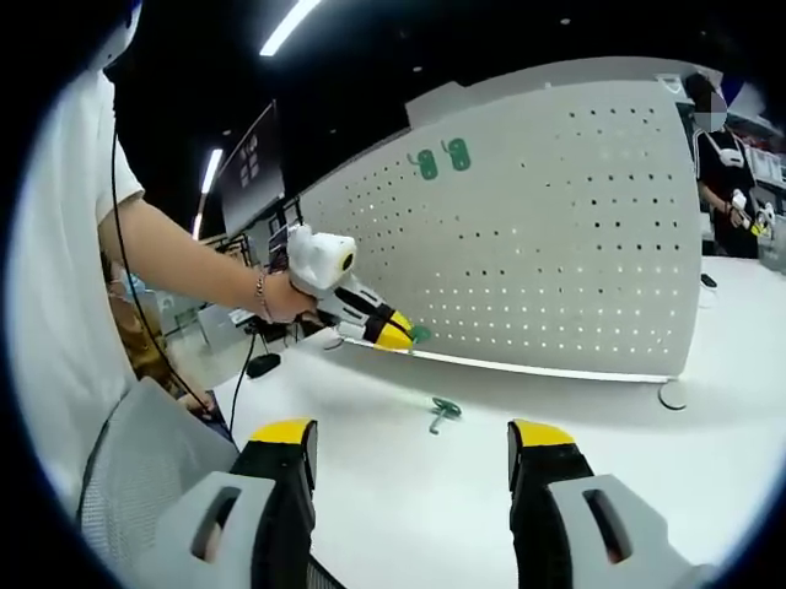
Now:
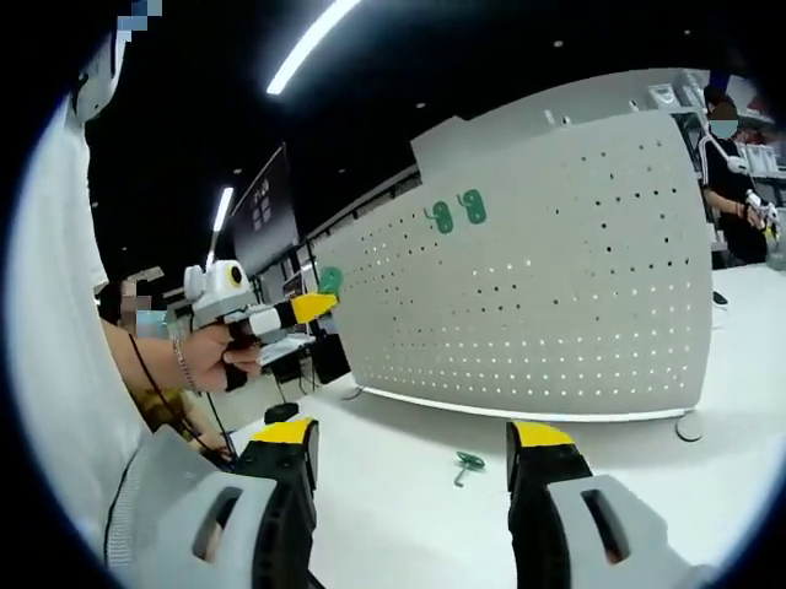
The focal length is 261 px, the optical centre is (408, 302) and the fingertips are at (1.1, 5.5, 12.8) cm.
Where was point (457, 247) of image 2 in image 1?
[440, 193]
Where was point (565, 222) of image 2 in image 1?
[551, 174]
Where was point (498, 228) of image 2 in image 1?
[482, 176]
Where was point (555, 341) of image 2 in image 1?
[536, 291]
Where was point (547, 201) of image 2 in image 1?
[533, 153]
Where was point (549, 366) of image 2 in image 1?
[529, 316]
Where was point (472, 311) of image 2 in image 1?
[452, 257]
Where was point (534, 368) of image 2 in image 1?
[514, 317]
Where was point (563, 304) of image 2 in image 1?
[545, 254]
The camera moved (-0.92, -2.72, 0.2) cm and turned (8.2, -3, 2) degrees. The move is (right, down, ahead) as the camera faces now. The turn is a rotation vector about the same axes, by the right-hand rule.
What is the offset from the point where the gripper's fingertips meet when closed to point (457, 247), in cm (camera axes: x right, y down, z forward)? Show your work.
In image 1: (440, 193)
Lens distortion: too large to triangulate
Depth by eye ≈ 35.2 cm
Right of the camera ≈ 6.9 cm
Down from the camera ≈ -7.6 cm
Offset = (right, down, depth) - fingertips = (6.9, -7.6, 35.2) - (1.1, 5.5, 12.8) = (5.8, -13.1, 22.4) cm
Is that point where the fingertips would close? no
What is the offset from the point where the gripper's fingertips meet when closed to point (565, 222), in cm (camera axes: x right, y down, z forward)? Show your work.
In image 1: (551, 174)
Lens distortion: too large to triangulate
Depth by eye ≈ 24.8 cm
Right of the camera ≈ 18.0 cm
Down from the camera ≈ -9.1 cm
Offset = (right, down, depth) - fingertips = (18.0, -9.1, 24.8) - (1.1, 5.5, 12.8) = (16.9, -14.6, 12.0) cm
Is that point where the fingertips would close? no
